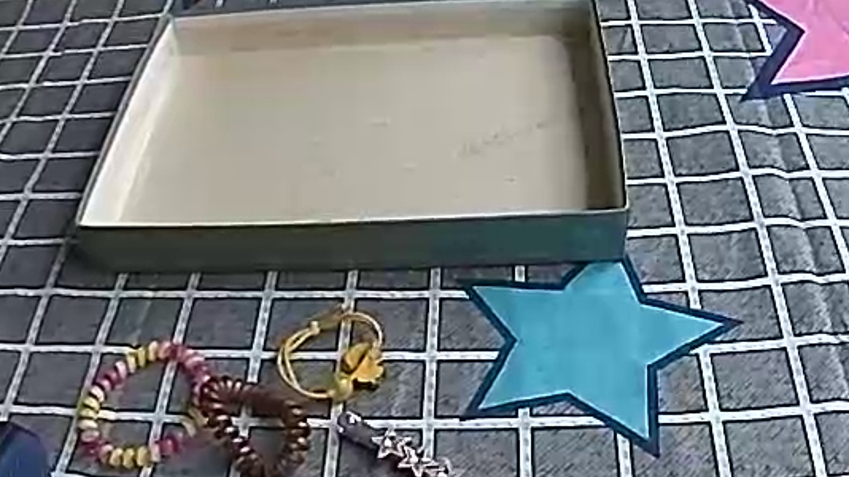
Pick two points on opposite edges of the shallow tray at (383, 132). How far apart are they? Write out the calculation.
True span: about 30.4 cm
Edges: (105, 143), (616, 124)
Apparent span = sqrt((616 - 105)^2 + (143 - 124)^2) = 511 px
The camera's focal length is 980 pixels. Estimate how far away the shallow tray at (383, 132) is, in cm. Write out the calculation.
Distance = focal length * true span / apparent span = 980 * 30.4 / 511 = 58.3 cm
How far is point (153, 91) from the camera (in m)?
0.613
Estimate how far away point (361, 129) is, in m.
0.584
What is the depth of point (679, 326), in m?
0.460
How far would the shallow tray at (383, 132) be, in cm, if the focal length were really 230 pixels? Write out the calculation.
Distance = focal length * true span / apparent span = 230 * 30.4 / 511 = 13.7 cm
